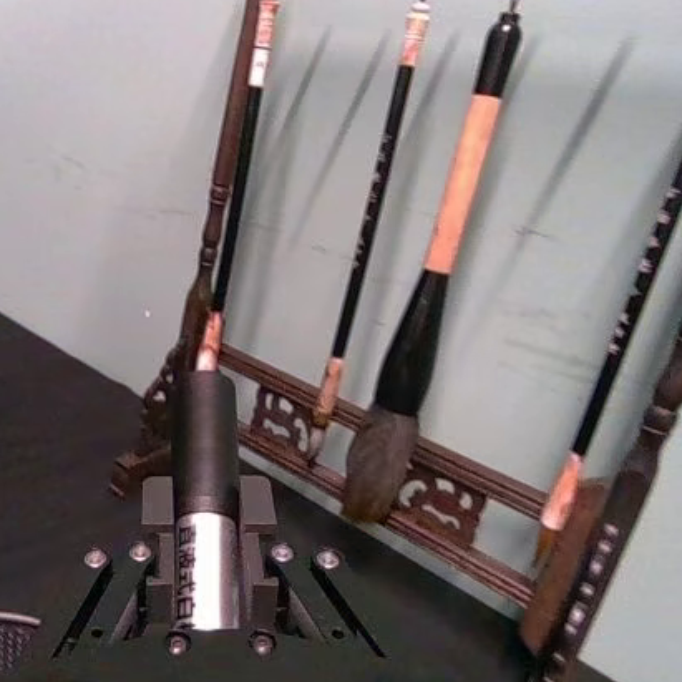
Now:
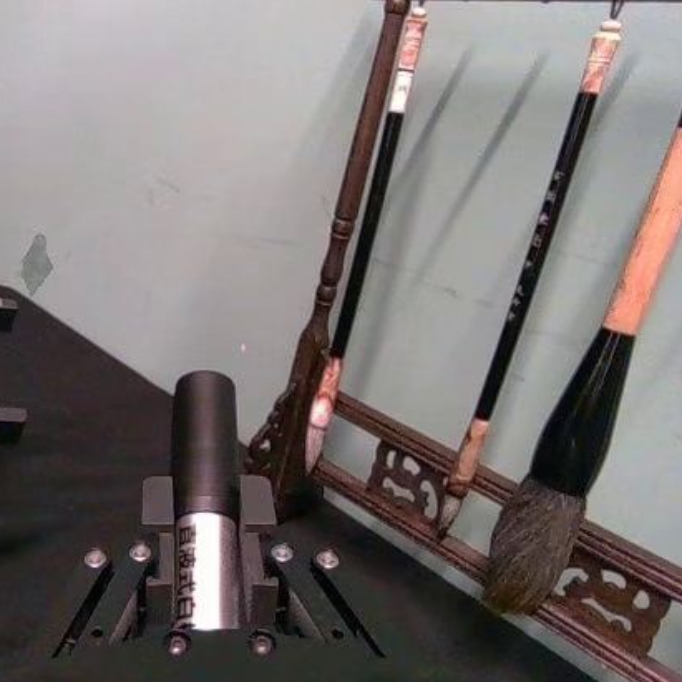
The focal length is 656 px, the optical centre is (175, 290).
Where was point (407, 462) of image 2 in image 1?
[282, 402]
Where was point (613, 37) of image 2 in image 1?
[422, 17]
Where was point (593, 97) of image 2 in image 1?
[410, 69]
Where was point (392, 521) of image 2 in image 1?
[272, 457]
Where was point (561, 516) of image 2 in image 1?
[397, 434]
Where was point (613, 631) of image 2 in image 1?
[445, 530]
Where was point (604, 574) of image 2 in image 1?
[438, 483]
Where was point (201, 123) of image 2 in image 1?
[101, 102]
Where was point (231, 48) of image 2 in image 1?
[125, 31]
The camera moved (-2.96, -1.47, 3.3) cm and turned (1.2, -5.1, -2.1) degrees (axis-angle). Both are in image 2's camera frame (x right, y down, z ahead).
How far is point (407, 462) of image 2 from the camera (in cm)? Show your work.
In image 1: (282, 402)
Lens distortion: small
Corrected for the turn = (282, 402) rotated by (-1.2, 5.1, 2.1) degrees = (339, 423)
Parallax in x = 339 - 407 = -68 px
Pixels from centre = 339 - 175 = 164 px
Depth = (focal length * move right - pixels from centre * move ahead) / parallax = (656 * (-2.96) - 164 * 3.3) / (-68) = (-1941.76 - 541.2) / (-68) = -2482.96 / (-68) = 36.5 cm
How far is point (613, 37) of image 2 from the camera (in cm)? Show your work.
In image 1: (422, 17)
Lens distortion: small
Corrected for the turn = (422, 17) rotated by (-1.2, 5.1, 2.1) degrees = (499, 33)
Parallax in x = 499 - 613 = -114 px
Pixels from centre = 499 - 175 = 324 px
Depth = (focal length * move right - pixels from centre * move ahead) / parallax = (656 * (-2.96) - 324 * 3.3) / (-114) = (-1941.76 - 1069.2) / (-114) = -3010.96 / (-114) = 26.4 cm
